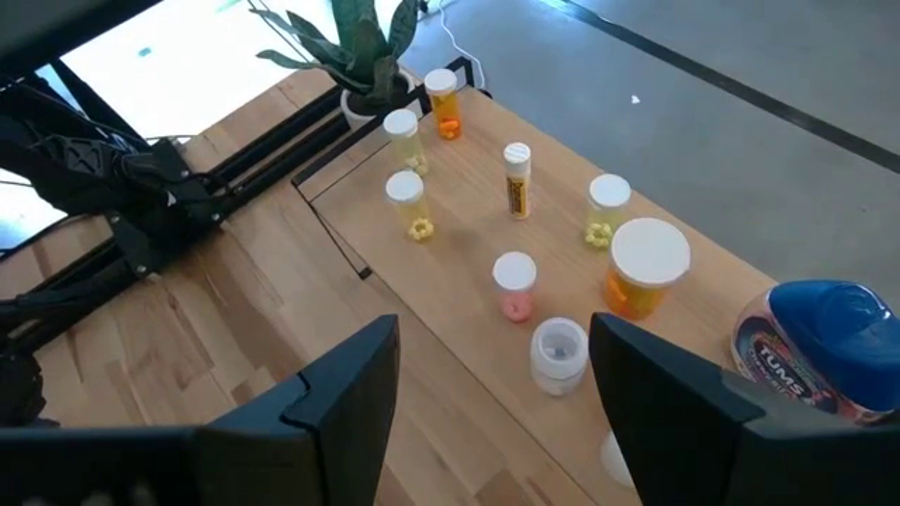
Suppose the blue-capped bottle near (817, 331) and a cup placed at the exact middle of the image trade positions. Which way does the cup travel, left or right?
right
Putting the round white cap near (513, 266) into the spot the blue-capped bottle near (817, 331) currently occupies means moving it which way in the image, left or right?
right
